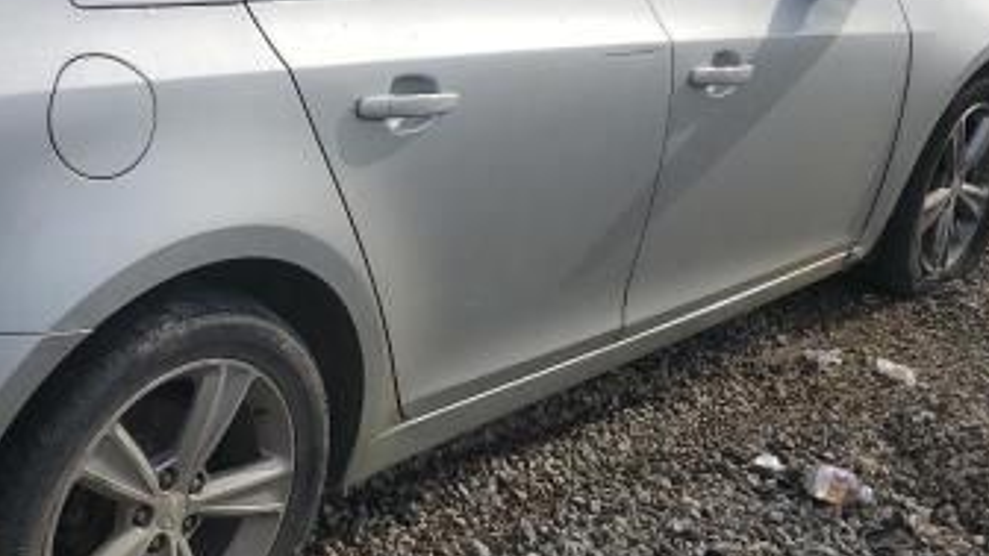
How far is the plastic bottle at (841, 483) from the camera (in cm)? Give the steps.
Edge pixels: (803, 478), (872, 497)
Physical size ≈ 16.2 cm
Size in pixels = √((872 - 803)² + (497 - 478)²) = 72 px
Focal length ≈ 1610 px
Depth = focal length × physical size / size in pixels = 1610 × 16.2 / 72 = 362.2 cm
